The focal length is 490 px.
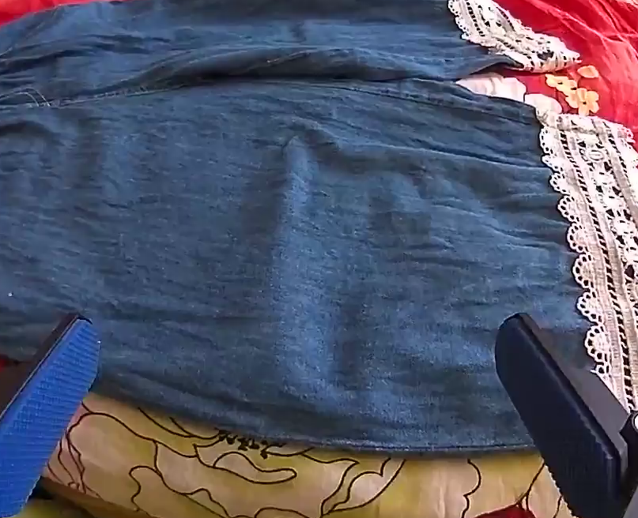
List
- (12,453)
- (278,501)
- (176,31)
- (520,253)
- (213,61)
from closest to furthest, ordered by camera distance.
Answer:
1. (12,453)
2. (278,501)
3. (520,253)
4. (213,61)
5. (176,31)

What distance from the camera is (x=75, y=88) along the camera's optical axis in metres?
0.294

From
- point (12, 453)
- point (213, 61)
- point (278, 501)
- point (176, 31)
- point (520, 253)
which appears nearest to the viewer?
point (12, 453)

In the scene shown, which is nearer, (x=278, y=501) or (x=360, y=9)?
(x=278, y=501)

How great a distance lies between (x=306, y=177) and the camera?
0.795 feet

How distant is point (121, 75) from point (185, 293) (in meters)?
0.192

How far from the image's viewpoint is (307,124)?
0.265 metres

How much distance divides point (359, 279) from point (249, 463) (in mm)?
89

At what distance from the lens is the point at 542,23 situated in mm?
362

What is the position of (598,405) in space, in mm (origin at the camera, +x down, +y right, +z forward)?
(28, 50, 75)

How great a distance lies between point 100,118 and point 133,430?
0.622ft

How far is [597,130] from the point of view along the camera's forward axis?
10.40 inches

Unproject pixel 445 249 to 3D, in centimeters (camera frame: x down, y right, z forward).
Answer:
(-0.4, 5.7, 21.6)

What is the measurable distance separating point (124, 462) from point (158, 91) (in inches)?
8.91

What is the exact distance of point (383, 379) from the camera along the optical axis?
185 millimetres

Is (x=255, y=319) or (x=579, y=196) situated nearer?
(x=255, y=319)

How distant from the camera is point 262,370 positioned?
0.186m

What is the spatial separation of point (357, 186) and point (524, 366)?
15.8cm

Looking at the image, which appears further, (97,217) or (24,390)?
(97,217)

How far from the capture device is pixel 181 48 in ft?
1.118

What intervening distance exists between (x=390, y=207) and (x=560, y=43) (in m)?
0.224

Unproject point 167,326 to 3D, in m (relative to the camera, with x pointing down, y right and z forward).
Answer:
(0.030, -0.063, 0.198)

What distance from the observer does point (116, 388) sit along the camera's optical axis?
7.47 inches
